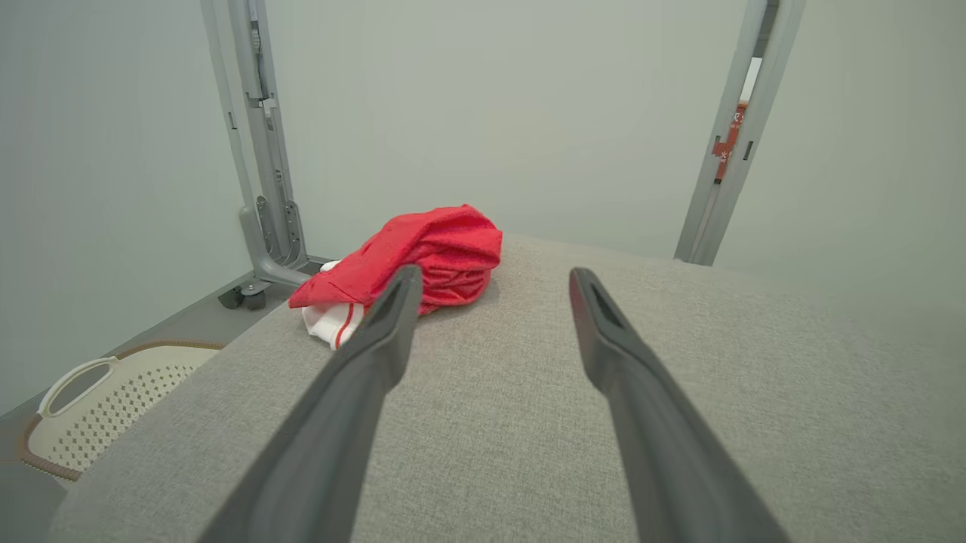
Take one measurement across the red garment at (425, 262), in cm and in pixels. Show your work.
Real size ≈ 17.8 cm
Opposite edges: (301, 286), (500, 248)
Apparent size = √((500 - 301)² + (286 - 248)²) = 203 px
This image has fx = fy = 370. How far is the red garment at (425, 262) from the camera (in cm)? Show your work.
Depth = focal length × real size / apparent size = 370 × 17.8 / 203 = 32.4 cm
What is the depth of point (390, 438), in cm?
23.8
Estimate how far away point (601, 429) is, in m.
0.243
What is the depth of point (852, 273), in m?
0.682
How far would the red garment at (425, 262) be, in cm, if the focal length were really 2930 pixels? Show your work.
Depth = focal length × real size / apparent size = 2930 × 17.8 / 203 = 256.9 cm
